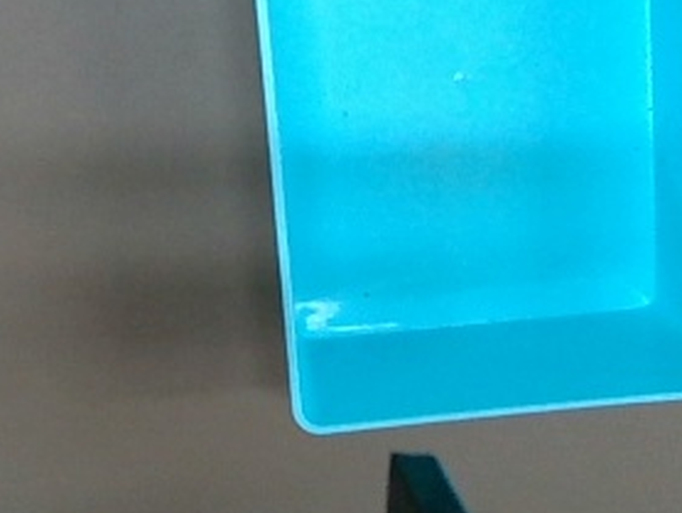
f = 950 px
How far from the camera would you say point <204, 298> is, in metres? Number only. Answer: 0.578
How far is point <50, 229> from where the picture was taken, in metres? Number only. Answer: 0.553
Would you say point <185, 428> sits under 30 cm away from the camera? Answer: no
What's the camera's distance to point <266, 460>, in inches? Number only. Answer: 24.1
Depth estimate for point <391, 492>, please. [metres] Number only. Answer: 0.155
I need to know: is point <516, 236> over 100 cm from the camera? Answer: no
